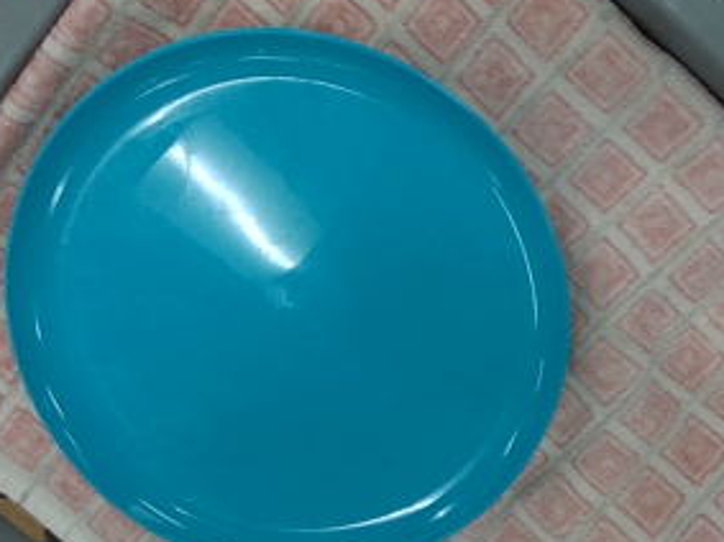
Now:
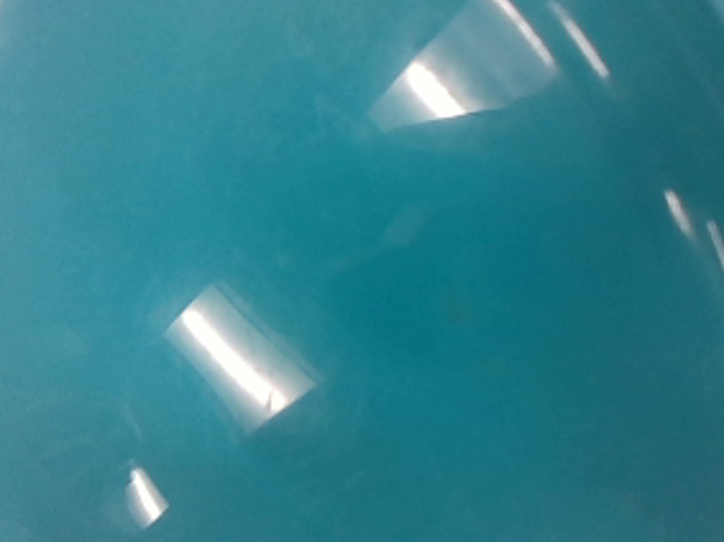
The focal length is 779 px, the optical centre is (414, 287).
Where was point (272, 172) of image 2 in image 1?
[363, 203]
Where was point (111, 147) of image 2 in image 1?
[292, 202]
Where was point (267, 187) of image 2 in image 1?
[361, 209]
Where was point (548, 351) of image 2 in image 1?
[464, 247]
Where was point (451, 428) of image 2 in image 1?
[434, 281]
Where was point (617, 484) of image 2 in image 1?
[490, 286]
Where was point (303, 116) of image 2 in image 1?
[375, 183]
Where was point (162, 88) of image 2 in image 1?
[317, 179]
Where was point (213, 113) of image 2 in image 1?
[339, 186]
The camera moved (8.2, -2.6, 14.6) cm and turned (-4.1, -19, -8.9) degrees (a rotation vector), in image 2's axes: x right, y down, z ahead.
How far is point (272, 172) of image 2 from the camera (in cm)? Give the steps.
Match in image 1: (363, 203)
Lens distortion: small
With the camera's turn undone = (363, 203) rotated by (4.1, 19, 8.9) degrees = (646, 155)
Parallax in x = 646 − 272 = 374 px
Pixels from centre = 646 − 414 = 232 px
Depth = (focal length × move right − pixels from centre × move ahead) / parallax = (779 × 8.2 − 232 × 14.6) / 374 = (6387.8 − 3387.2) / 374 = 3000.6 / 374 = 8.0 cm
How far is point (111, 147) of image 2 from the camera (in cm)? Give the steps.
Match in image 1: (292, 202)
Lens distortion: small
With the camera's turn undone = (292, 202) rotated by (4.1, 19, 8.9) degrees = (571, 146)
Parallax in x = 571 − 111 = 460 px
Pixels from centre = 571 − 414 = 157 px
Depth = (focal length × move right − pixels from centre × move ahead) / parallax = (779 × 8.2 − 157 × 14.6) / 460 = (6387.8 − 2292.2) / 460 = 4095.6 / 460 = 8.9 cm
